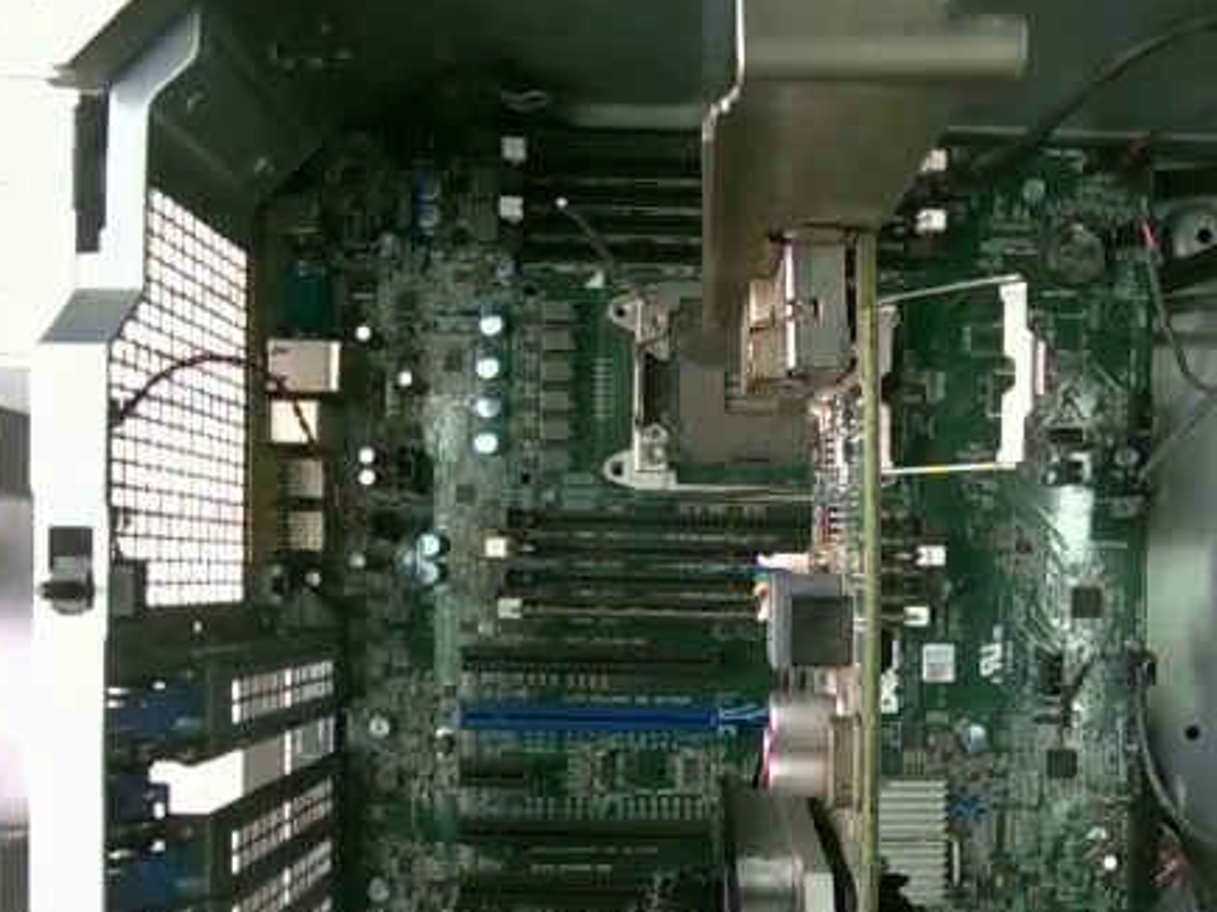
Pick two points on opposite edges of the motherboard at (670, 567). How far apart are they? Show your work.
True size ~ 29.4 cm
Edges: (308, 579), (1142, 553)
Size in the image = sqrt((1142 - 308)**2 + (579 - 553)**2) = 834 px
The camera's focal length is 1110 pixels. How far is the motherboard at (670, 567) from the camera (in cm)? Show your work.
Distance = focal length * true size / size in the image = 1110 * 29.4 / 834 = 39.1 cm
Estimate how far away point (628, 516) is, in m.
0.39
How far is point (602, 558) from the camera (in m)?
0.39
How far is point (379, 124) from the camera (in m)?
0.38
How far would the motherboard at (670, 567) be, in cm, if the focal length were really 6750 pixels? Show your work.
Distance = focal length * true size / size in the image = 6750 * 29.4 / 834 = 237.9 cm
